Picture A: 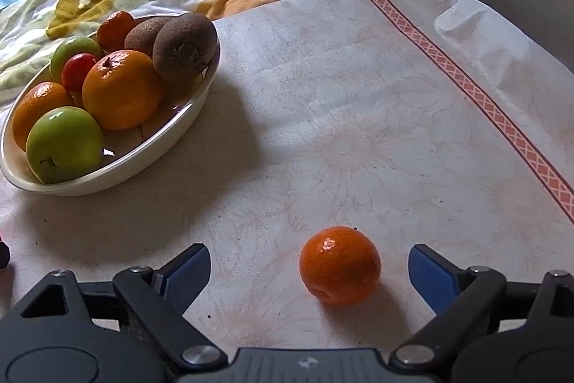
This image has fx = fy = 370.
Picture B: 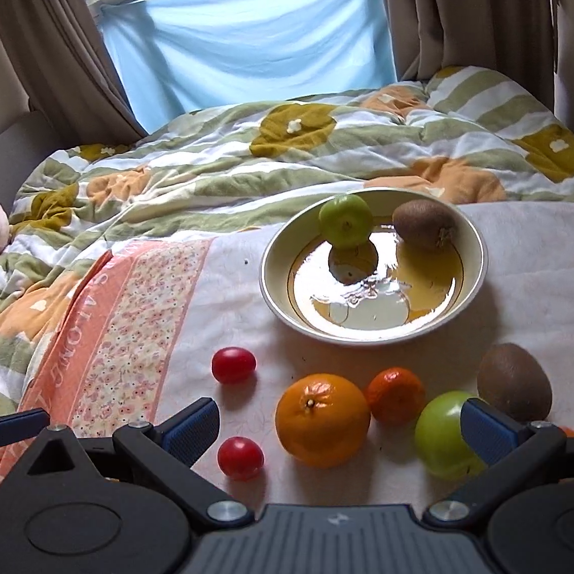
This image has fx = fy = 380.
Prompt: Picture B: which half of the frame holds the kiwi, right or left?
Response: right

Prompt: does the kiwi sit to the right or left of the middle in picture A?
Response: left

